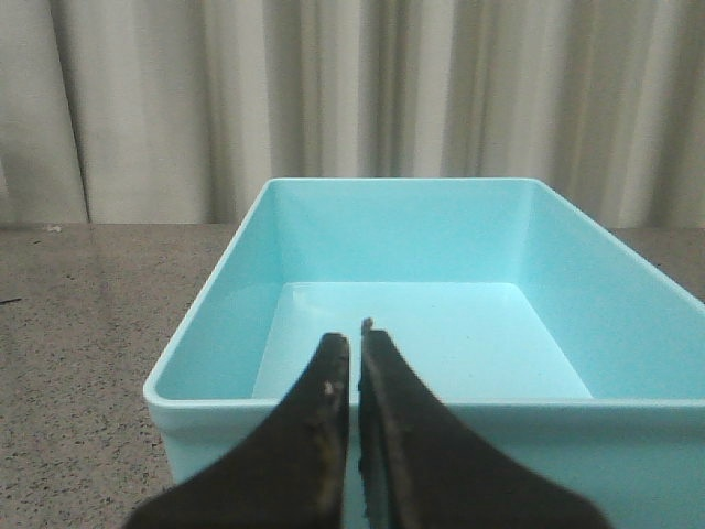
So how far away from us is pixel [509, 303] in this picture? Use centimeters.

46.8 cm

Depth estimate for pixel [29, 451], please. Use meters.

0.312 m

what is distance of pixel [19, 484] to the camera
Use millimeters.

288 mm

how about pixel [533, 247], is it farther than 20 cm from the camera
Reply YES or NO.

YES

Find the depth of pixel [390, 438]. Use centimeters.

7.1 cm

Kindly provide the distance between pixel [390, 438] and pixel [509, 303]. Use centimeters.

41.8 cm

